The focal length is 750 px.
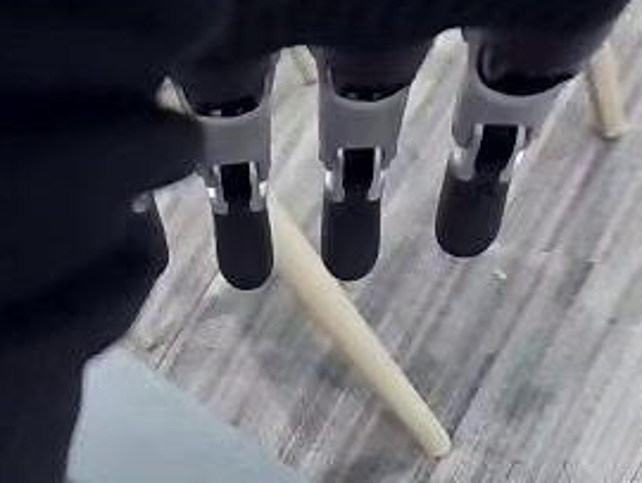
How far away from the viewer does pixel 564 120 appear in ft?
2.408

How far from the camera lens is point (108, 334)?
0.209ft

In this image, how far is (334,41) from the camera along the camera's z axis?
0.311 ft

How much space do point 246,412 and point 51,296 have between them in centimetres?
63.7

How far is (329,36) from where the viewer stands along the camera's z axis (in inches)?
3.70

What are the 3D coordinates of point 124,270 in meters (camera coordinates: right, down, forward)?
(-0.017, 0.002, 0.063)

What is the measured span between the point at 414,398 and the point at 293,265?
175 mm

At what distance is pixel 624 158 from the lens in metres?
0.684

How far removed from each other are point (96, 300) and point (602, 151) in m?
0.689

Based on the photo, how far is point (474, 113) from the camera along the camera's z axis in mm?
153

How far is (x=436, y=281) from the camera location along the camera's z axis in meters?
0.679

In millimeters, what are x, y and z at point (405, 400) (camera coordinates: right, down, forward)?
(59, 111, 523)

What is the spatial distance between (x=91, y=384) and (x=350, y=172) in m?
0.129

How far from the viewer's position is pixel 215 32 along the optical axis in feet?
0.216

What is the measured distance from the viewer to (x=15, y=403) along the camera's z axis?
5.7 cm

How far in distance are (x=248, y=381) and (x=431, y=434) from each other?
205 mm

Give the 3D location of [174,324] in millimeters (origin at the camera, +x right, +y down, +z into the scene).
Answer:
(-154, 86, 784)

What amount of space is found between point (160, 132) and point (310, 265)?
0.356 metres
